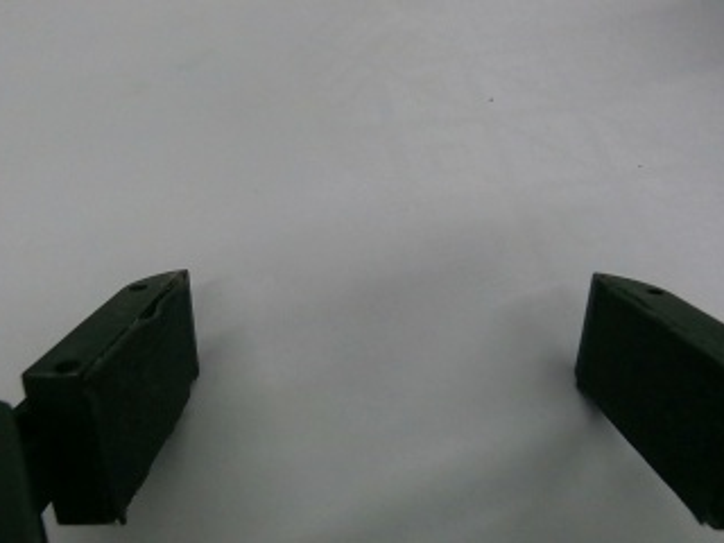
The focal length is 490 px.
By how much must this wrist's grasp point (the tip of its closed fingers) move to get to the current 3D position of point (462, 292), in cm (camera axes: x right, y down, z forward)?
(1.8, -0.1, 0.2)

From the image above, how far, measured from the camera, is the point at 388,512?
0.304 feet

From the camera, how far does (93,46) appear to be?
14.8 centimetres

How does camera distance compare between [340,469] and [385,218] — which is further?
[385,218]

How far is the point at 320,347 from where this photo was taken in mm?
107

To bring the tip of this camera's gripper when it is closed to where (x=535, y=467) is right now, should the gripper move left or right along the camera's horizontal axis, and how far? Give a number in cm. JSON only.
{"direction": "right", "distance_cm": 2.9}

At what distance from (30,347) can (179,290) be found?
4.7 cm

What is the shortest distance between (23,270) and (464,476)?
0.358ft

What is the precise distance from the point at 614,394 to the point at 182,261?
93 millimetres

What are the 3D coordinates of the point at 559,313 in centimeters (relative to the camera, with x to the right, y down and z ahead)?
(4.5, 1.0, 11.4)

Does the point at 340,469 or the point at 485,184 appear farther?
the point at 485,184

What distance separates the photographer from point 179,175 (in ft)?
0.415

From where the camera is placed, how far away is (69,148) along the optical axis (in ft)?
0.423

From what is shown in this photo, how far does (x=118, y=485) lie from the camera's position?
6.3cm

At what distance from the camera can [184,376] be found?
0.279 feet

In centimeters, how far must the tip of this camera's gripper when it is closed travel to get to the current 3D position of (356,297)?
0.6

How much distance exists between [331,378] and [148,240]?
0.056 m

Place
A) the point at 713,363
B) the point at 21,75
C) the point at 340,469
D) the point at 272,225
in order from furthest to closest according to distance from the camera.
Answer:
the point at 21,75
the point at 272,225
the point at 340,469
the point at 713,363

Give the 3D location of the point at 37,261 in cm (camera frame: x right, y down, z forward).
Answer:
(-7.8, -0.2, 11.3)

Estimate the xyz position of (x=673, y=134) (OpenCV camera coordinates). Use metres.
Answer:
(0.088, -0.039, 0.142)

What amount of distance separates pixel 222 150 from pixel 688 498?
0.398 feet

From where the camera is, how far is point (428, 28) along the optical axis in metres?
0.158

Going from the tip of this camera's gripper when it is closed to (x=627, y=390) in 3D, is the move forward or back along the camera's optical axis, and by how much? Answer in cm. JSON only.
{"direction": "back", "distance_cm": 3.2}

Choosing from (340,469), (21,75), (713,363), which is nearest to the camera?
(713,363)

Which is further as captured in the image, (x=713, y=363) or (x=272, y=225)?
(x=272, y=225)

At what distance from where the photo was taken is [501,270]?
0.119 metres

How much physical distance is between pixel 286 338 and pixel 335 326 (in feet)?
0.037
